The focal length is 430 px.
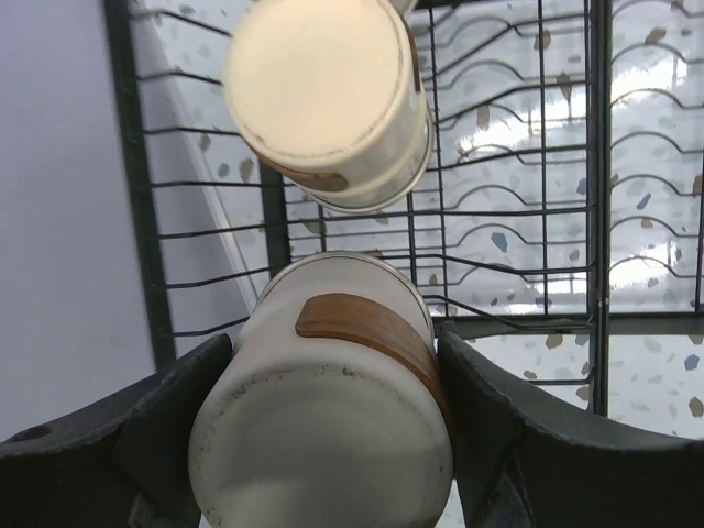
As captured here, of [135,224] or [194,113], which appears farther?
[194,113]

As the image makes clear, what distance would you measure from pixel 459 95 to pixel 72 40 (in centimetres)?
34.4

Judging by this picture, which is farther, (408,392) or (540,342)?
(540,342)

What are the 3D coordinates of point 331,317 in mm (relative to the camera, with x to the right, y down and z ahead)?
(-7, 13, 110)

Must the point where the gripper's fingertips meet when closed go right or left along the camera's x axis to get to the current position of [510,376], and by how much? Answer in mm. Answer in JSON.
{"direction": "right", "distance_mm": 44}

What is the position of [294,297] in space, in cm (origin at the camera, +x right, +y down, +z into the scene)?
(-2.0, 0.9, 13.3)

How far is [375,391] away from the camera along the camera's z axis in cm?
9.4

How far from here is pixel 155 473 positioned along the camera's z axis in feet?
0.29

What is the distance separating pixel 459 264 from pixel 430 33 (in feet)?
0.68

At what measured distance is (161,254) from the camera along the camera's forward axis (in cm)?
20.8

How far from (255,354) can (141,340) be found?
283mm

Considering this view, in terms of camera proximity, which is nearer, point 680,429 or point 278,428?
point 278,428

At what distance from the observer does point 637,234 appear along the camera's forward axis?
0.39 m

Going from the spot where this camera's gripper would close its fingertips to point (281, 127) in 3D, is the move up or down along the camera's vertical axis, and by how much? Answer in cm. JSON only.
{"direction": "up", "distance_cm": 7.1}

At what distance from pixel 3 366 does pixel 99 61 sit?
29.7cm

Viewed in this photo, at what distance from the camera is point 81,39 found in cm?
38.2

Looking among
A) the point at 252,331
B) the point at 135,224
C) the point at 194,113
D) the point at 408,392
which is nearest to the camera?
the point at 408,392

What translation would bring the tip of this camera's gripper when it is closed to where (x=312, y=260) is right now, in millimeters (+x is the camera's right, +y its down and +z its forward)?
(-9, -27, 10)

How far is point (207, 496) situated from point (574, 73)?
0.41m

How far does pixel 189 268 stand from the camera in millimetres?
427

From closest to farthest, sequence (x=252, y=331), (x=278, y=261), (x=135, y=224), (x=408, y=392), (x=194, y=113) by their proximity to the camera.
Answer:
(x=408, y=392) < (x=252, y=331) < (x=135, y=224) < (x=278, y=261) < (x=194, y=113)

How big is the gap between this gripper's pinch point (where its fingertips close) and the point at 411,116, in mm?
83

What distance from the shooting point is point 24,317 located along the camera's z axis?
10.13 inches

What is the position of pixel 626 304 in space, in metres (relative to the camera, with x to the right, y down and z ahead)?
(0.252, 0.035, 0.401)

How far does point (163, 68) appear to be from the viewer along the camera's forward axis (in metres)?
0.44

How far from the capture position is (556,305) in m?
0.41

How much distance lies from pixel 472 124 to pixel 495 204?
0.07 meters
